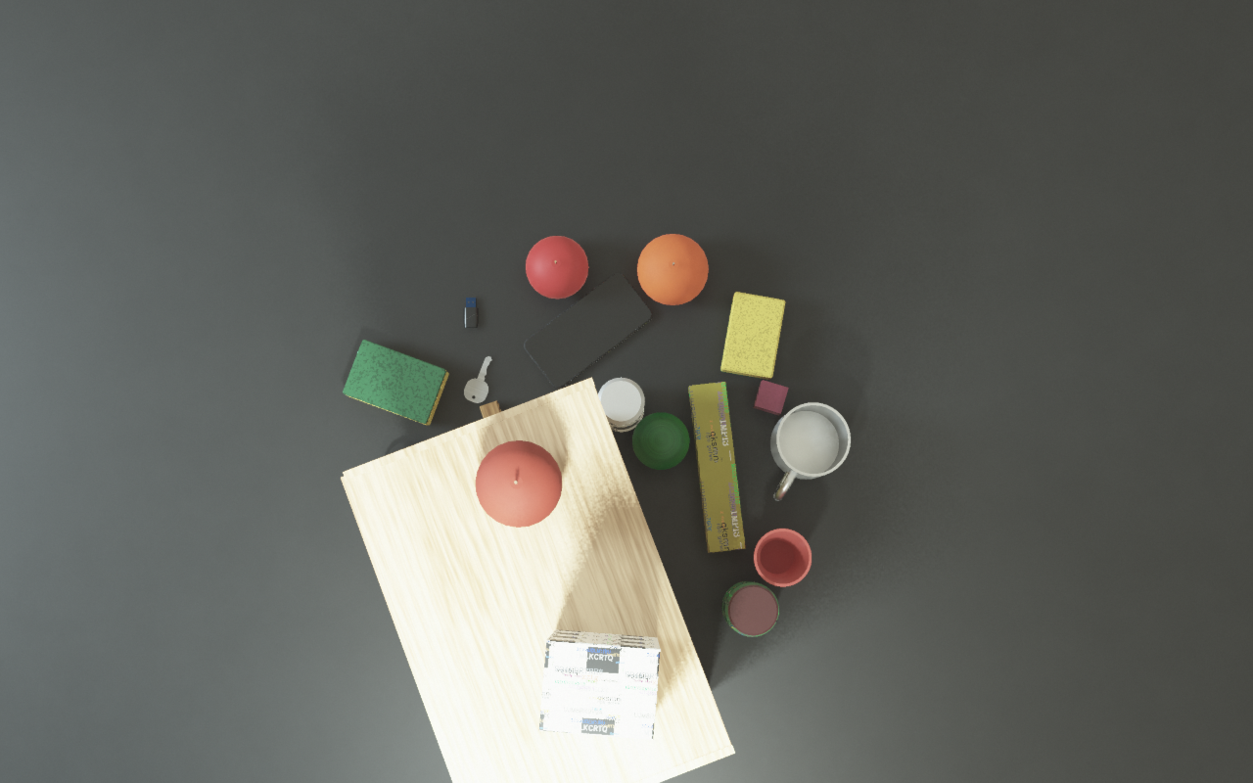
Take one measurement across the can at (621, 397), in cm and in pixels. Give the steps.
Actual span ~ 5.9 cm
Edge pixels: (614, 379), (633, 428)
Span in pixels = sqrt((633 - 614)**2 + (428 - 379)**2) = 53 px
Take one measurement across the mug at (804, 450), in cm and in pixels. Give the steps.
Actual span ~ 8.2 cm
Edge pixels: (785, 415), (818, 476)
Span in pixels = sqrt((818 - 785)**2 + (476 - 415)**2) = 69 px
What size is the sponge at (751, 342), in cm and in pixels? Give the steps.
Actual span ~ 9.4 cm
Edge pixels: (746, 375), (759, 296)
Span in pixels = sqrt((759 - 746)**2 + (375 - 296)**2) = 80 px
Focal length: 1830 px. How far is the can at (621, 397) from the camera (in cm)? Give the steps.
Distance from the camera = focal length * actual span / span in pixels = 1830 * 5.9 / 53 = 203.7 cm
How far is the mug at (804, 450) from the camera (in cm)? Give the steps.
Distance from the camera = focal length * actual span / span in pixels = 1830 * 8.2 / 69 = 217.5 cm
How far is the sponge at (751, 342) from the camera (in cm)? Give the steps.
Distance from the camera = focal length * actual span / span in pixels = 1830 * 9.4 / 80 = 215.0 cm
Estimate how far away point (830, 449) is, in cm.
214.8
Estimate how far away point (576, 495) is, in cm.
155.7
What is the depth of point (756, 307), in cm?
213.3
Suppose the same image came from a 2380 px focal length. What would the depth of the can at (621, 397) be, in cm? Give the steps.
Distance from the camera = focal length * actual span / span in pixels = 2380 * 5.9 / 53 = 264.9 cm
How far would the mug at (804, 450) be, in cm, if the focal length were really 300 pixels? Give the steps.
Distance from the camera = focal length * actual span / span in pixels = 300 * 8.2 / 69 = 35.7 cm
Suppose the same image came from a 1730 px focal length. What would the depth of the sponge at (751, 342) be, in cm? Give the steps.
Distance from the camera = focal length * actual span / span in pixels = 1730 * 9.4 / 80 = 203.3 cm
